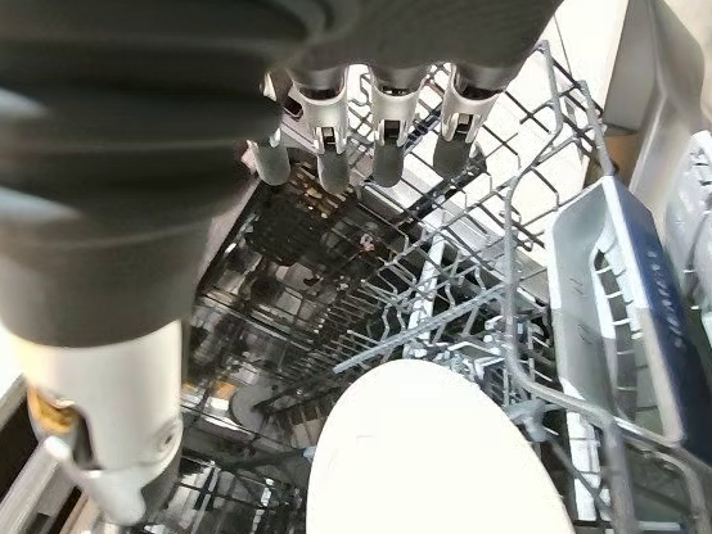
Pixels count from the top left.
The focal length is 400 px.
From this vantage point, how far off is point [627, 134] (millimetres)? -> approximately 382 mm
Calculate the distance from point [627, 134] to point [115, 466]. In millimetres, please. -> approximately 450 mm
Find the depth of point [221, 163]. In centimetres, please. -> approximately 6.0 cm
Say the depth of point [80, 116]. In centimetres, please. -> approximately 4.4 cm
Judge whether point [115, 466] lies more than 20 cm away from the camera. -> no
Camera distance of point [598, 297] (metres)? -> approximately 0.250 m
